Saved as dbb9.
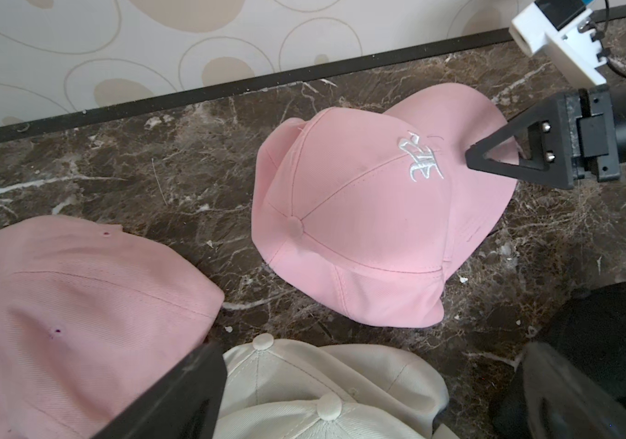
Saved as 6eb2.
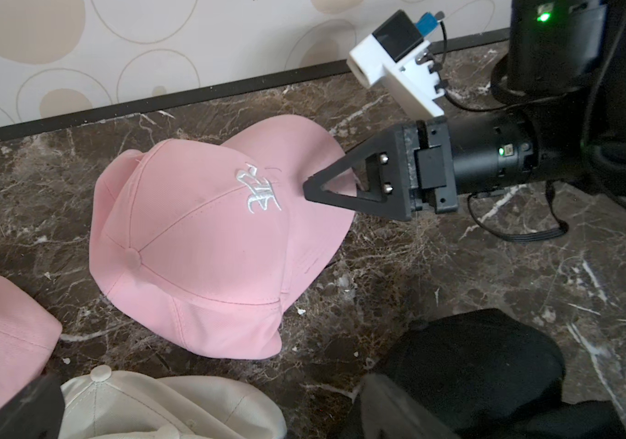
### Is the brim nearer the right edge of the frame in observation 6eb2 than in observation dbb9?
no

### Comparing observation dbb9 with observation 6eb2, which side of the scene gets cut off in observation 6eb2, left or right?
left

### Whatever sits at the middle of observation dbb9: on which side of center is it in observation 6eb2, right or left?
left

